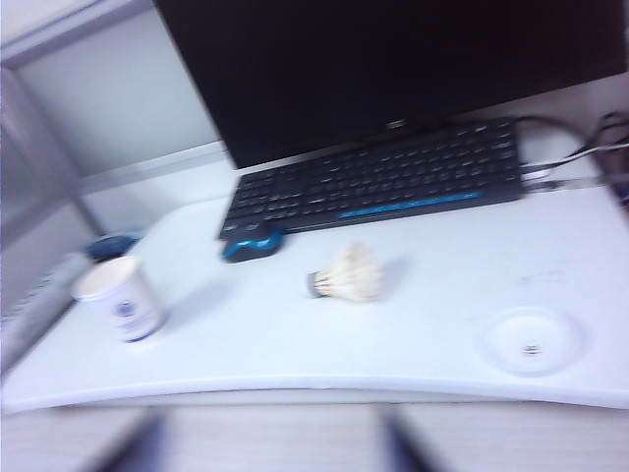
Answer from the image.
How far away does the badminton at 346,274 sit from the point where this was shot in m?

0.451

How far away does point 232,445 sit from the point where this was shot in m?

0.438

How far away does point 233,321 sit from the point where this was shot in m?

0.512

